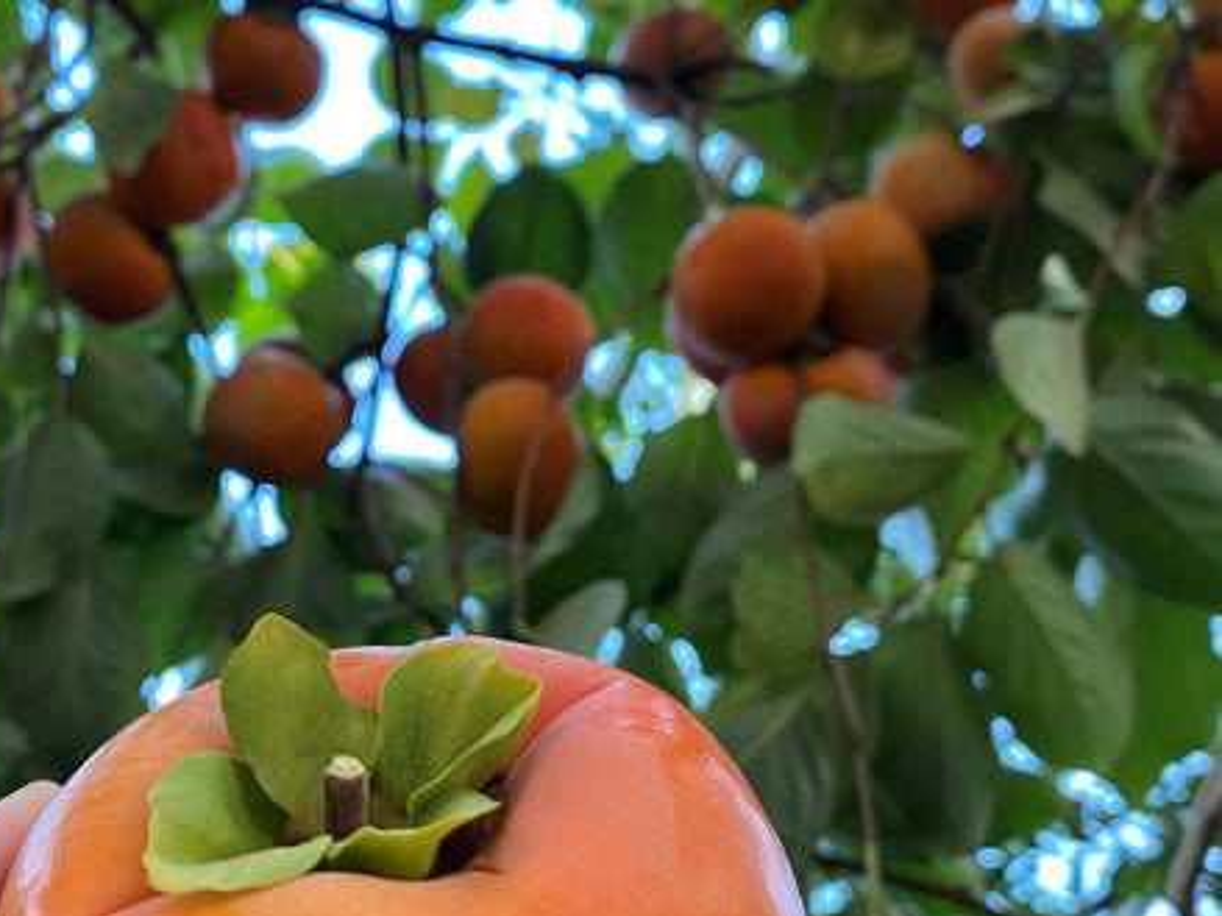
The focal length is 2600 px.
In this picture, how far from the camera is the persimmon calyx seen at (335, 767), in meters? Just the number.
0.275
